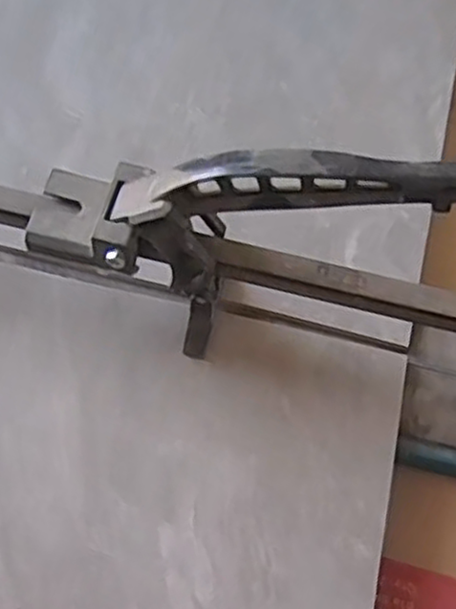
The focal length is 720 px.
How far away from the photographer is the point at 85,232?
583 mm

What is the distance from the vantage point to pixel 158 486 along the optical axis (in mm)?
585

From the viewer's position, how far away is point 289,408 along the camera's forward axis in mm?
630

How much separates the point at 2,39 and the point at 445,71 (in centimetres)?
48.7

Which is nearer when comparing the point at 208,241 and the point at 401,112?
the point at 208,241

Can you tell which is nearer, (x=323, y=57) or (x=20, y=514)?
(x=20, y=514)

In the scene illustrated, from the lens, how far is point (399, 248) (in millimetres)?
726

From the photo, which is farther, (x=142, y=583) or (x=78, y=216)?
(x=78, y=216)

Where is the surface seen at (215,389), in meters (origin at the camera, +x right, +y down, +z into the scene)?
(-0.011, 0.077, 0.631)

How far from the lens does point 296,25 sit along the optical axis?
0.878m

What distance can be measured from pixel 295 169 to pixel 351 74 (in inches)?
15.36

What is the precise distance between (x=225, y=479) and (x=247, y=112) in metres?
0.404

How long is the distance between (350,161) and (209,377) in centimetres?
23.1

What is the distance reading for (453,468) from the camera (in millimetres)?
637

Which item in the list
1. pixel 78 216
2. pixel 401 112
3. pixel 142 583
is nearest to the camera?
pixel 142 583

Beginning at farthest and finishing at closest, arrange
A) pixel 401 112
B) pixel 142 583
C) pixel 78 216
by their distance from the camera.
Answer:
pixel 401 112 → pixel 78 216 → pixel 142 583

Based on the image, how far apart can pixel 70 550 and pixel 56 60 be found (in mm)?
541

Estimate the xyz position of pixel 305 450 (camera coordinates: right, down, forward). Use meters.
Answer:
(0.067, 0.127, 0.609)

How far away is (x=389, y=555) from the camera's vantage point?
601mm

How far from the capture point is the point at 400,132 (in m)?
0.807

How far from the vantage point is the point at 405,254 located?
0.725 metres

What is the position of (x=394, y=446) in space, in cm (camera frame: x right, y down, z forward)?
(14.6, 12.7, 62.4)

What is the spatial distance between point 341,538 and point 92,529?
20.6cm
